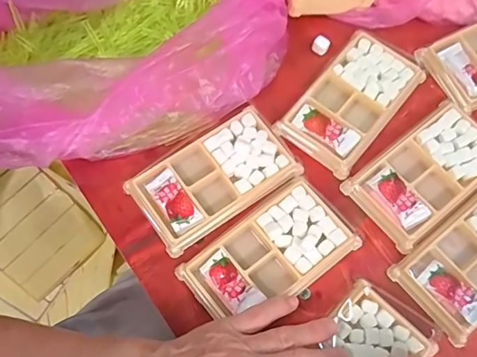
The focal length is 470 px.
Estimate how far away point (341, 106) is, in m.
0.426
